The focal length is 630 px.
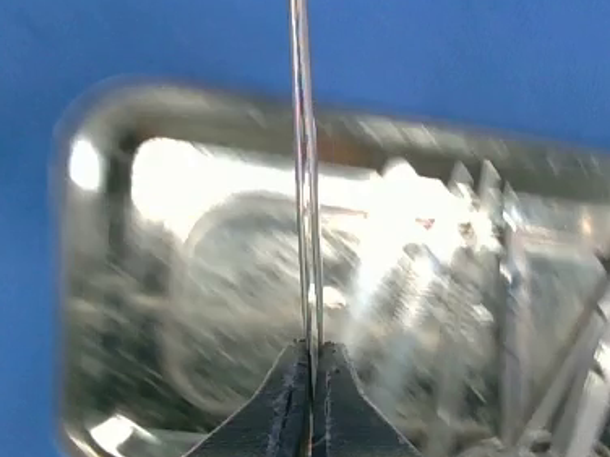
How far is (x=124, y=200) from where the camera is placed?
0.225m

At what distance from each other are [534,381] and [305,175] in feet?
0.408

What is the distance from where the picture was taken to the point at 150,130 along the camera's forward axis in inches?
8.54

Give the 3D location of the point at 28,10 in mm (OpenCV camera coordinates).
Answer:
(-85, -67, 204)

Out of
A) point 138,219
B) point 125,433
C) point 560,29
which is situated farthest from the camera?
point 125,433

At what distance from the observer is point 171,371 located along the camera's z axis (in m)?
0.247

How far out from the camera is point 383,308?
23.8 cm

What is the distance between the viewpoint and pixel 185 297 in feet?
0.778

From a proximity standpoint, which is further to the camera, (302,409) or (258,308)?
(258,308)

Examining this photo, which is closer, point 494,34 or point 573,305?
point 494,34

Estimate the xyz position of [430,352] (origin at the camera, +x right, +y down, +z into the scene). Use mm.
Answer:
(49, 49, 244)

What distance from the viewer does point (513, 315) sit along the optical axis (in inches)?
9.39

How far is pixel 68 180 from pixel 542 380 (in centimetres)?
19.4

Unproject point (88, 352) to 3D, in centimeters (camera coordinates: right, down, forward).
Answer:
(-8.1, 4.7, 24.3)

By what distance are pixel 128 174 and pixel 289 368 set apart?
0.123 m

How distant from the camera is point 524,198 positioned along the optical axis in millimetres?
225

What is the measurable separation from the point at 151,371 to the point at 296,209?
0.086m

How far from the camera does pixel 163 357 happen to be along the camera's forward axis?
245 mm

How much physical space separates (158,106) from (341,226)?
0.244ft

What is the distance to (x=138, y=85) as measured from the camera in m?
0.210

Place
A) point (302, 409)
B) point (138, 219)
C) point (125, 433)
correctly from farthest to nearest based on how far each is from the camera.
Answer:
point (125, 433)
point (138, 219)
point (302, 409)

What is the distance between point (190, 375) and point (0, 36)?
13.4 cm
